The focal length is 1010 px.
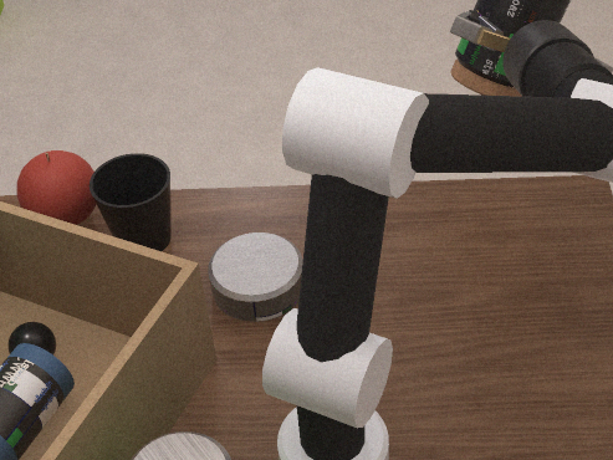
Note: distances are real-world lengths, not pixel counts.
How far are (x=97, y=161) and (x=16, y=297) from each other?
1470 mm

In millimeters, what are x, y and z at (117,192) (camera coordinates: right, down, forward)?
(-180, -36, 956)

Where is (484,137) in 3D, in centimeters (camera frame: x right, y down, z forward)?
(11.0, -5.7, 62.5)

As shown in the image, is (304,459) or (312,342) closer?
(312,342)

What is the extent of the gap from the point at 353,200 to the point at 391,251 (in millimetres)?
337

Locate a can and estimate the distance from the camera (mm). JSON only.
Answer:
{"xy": [256, 276], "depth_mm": 879}

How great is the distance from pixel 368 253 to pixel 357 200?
4.0cm

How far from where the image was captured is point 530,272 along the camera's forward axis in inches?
35.90

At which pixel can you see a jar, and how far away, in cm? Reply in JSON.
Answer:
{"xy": [509, 10], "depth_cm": 88.9}

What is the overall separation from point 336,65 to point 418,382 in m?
1.829

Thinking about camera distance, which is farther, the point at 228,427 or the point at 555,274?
the point at 555,274

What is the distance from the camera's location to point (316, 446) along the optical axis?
72.6 centimetres

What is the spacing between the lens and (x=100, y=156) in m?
2.369

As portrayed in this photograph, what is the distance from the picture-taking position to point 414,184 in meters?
1.006

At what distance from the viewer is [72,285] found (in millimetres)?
863

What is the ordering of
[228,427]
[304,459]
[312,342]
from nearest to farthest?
[312,342] → [304,459] → [228,427]

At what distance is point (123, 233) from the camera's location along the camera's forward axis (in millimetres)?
923

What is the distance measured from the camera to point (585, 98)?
2.235ft

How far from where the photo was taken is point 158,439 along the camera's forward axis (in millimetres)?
673
